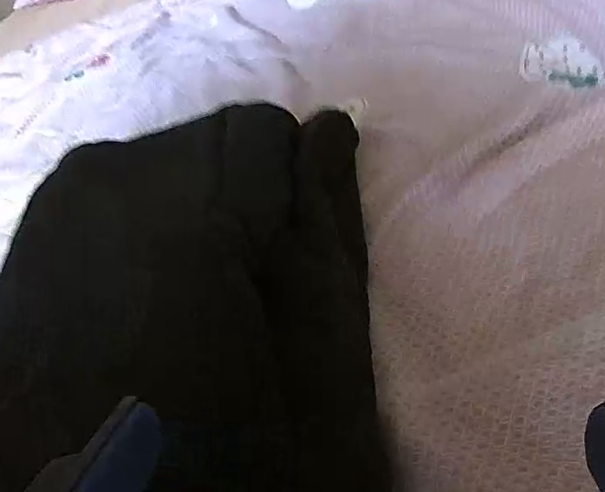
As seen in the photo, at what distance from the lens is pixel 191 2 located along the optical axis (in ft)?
2.023

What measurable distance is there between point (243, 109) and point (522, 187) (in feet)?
0.490

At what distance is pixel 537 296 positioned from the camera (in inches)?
8.12

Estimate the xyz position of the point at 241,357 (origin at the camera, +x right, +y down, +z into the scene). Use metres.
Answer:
(-0.022, 0.038, 0.180)

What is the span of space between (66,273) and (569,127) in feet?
0.870

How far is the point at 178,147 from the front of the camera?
0.922 feet

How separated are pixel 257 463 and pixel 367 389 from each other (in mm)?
46

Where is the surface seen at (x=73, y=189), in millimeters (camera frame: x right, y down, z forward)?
(-138, -34, 298)

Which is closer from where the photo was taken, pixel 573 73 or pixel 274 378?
pixel 274 378

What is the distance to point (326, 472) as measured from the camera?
164 mm

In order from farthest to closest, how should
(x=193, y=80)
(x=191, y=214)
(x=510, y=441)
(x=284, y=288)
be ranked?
(x=193, y=80) > (x=191, y=214) > (x=284, y=288) > (x=510, y=441)

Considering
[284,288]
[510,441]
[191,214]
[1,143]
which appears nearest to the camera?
[510,441]

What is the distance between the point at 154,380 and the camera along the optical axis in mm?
183

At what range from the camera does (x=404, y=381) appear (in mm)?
200

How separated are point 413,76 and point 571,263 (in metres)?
0.189

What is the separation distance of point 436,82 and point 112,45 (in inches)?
17.56

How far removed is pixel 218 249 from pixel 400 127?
6.07 inches

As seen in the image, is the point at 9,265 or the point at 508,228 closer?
the point at 508,228

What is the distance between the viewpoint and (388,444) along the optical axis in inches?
7.13

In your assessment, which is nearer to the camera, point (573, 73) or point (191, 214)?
point (191, 214)

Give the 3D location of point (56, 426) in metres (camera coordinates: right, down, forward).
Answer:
(-0.098, 0.069, 0.185)

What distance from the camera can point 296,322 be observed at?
0.189 meters

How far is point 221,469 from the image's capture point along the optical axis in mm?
169
